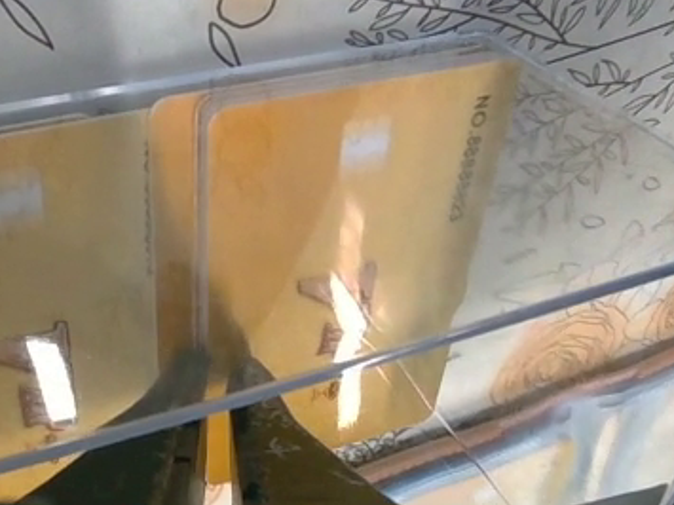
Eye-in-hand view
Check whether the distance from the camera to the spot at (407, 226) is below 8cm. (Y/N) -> N
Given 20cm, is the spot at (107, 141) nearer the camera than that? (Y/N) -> Y
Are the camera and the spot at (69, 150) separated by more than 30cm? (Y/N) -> N
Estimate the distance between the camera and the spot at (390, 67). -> 13.7cm
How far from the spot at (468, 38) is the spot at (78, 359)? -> 8.5cm
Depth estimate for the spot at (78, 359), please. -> 13.5cm
